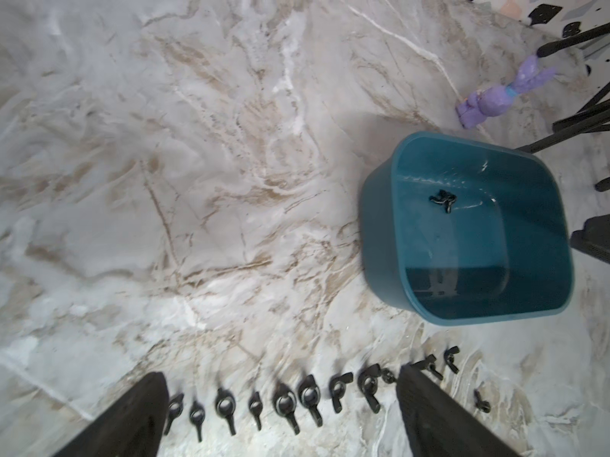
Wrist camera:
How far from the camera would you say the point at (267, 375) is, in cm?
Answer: 21.6
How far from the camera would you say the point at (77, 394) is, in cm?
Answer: 16.1
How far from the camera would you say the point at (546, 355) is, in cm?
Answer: 36.8
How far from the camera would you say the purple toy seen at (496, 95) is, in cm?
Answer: 33.5
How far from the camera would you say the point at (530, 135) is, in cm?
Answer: 44.5
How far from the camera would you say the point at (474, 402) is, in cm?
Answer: 30.4
